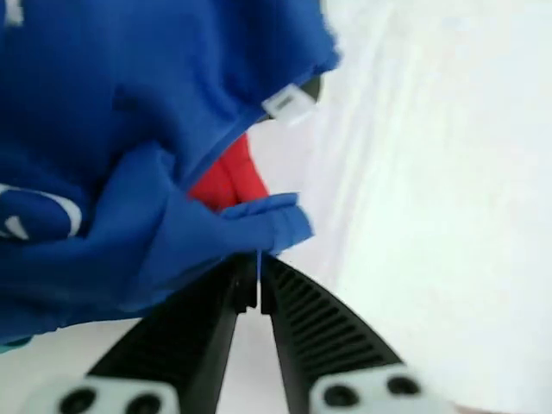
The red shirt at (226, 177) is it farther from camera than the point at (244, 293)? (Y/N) Y
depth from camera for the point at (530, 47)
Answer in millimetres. 150 mm.
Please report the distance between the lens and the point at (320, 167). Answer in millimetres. Depth: 170 mm.
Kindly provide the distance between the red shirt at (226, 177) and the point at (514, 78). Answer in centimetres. approx 12.1 cm
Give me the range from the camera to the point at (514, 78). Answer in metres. I'd estimate 0.155 m.
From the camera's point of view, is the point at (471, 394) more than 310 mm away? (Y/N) N
